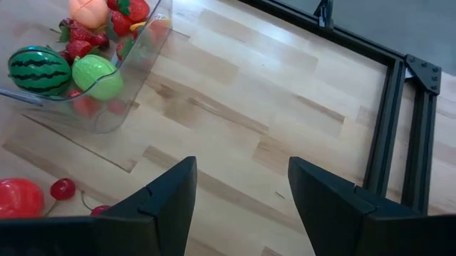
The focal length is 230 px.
Do I correct left or right to get aligned with the toy watermelon at <40, 70>?
Answer:
left
Could you tell me how far to the left or right the red fruit at <64, 187> is from the fingers? Round it.
Answer:
left: 8 in
Looking at the wrist camera feed, what's the up/down separation between the red fruit at <64, 187> and the gripper's pointing line? Round it.
Answer:
down: 4 in
